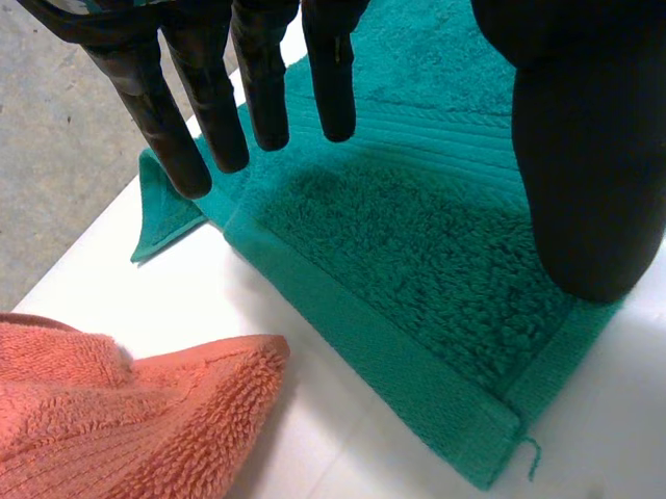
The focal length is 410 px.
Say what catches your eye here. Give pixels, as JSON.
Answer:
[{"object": "towel", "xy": [416, 240]}]

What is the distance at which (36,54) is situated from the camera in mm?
472

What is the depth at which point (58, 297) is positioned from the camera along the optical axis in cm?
38.5

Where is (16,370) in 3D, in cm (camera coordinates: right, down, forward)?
(-12.3, 4.6, 15.6)

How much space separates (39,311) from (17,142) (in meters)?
0.219

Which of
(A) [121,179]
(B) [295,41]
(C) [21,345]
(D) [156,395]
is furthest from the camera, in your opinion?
(A) [121,179]

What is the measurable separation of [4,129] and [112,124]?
11.4cm

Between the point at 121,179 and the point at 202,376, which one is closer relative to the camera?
the point at 202,376

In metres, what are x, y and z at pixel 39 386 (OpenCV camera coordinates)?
(-0.097, 0.044, 0.133)

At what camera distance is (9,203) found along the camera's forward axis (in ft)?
1.599

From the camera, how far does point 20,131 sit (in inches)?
18.84

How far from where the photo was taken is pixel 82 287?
13.97 inches

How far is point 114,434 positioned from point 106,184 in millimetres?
509

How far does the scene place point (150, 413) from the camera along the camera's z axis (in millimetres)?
129

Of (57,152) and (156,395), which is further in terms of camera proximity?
(57,152)

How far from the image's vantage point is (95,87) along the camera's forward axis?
0.511 metres

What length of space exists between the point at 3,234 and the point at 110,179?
5.42 inches

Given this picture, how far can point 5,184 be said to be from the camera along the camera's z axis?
48.2cm
